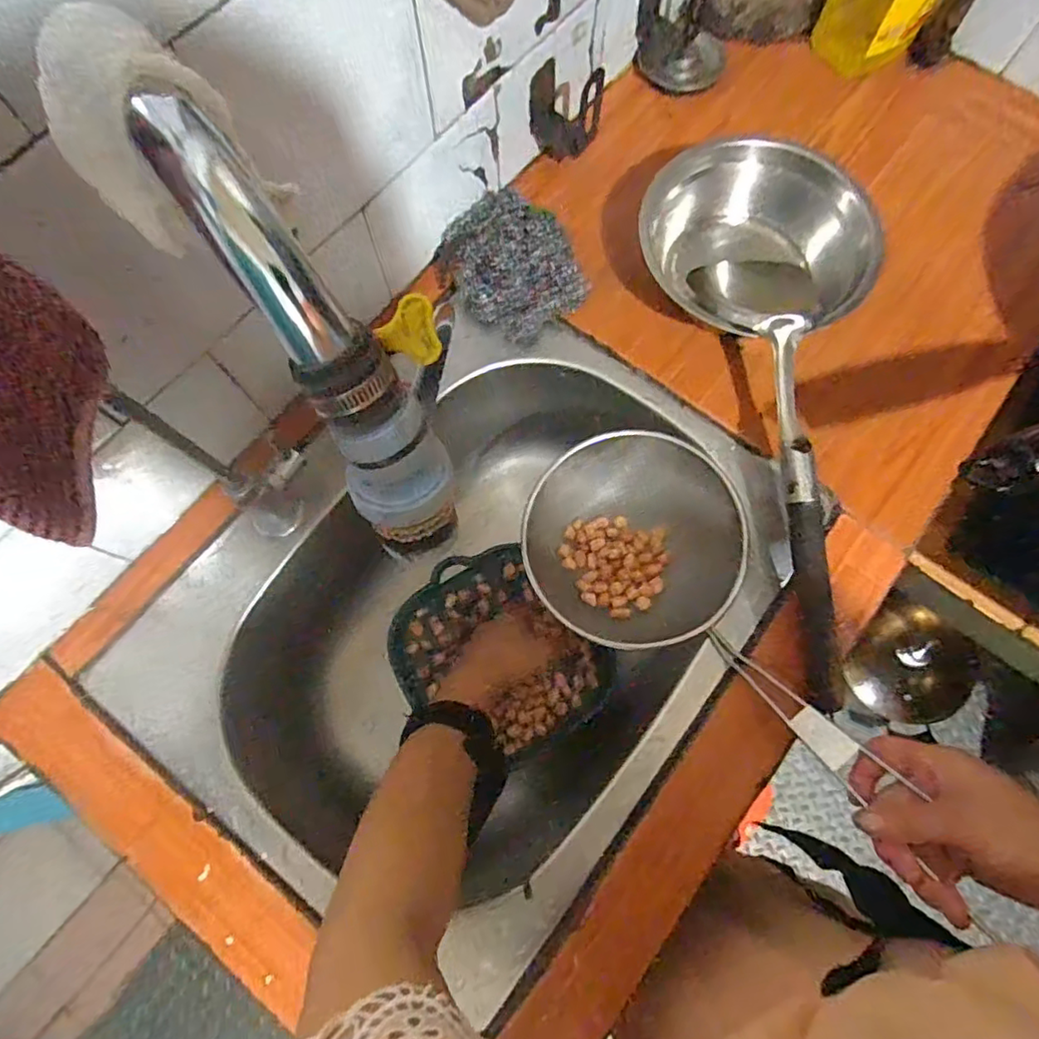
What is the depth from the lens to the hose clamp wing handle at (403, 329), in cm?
22.2
